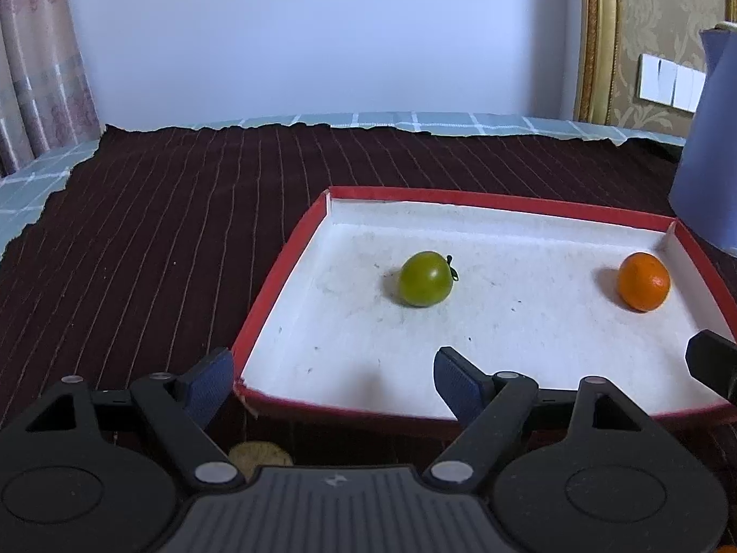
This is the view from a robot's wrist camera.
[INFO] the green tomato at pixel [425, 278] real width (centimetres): 3.5
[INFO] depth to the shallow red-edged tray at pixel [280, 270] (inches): 9.6
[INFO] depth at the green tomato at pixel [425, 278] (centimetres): 23.5
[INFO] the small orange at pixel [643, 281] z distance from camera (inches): 8.3
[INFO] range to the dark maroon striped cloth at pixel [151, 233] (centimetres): 34.6
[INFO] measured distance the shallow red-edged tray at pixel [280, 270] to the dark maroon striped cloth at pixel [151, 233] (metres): 0.175
